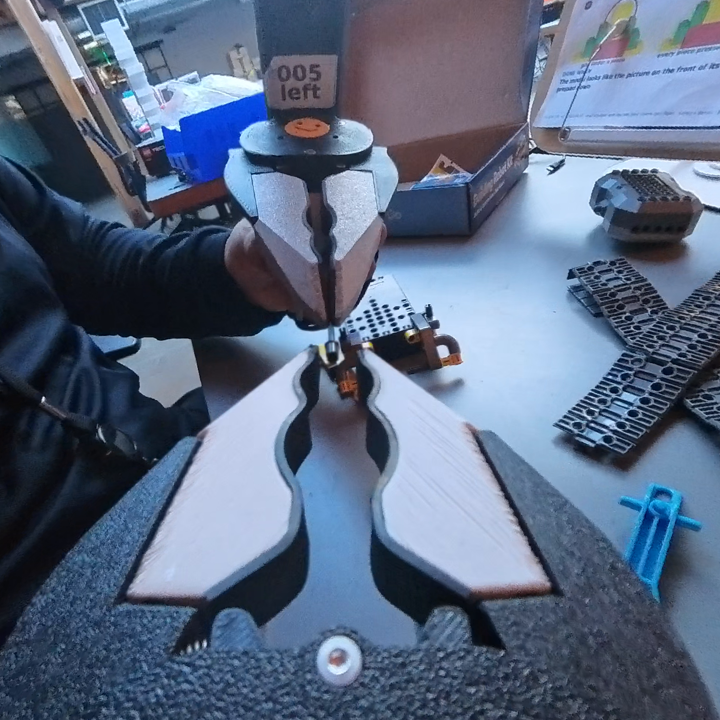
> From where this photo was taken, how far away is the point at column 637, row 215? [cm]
about 36.0 centimetres
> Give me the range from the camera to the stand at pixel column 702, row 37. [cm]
about 37.0 centimetres
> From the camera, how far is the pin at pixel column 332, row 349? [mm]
about 217 millimetres
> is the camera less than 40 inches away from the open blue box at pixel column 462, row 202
yes
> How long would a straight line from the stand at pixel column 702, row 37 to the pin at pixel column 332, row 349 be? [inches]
about 16.2 inches
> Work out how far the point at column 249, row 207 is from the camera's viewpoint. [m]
about 0.201 metres
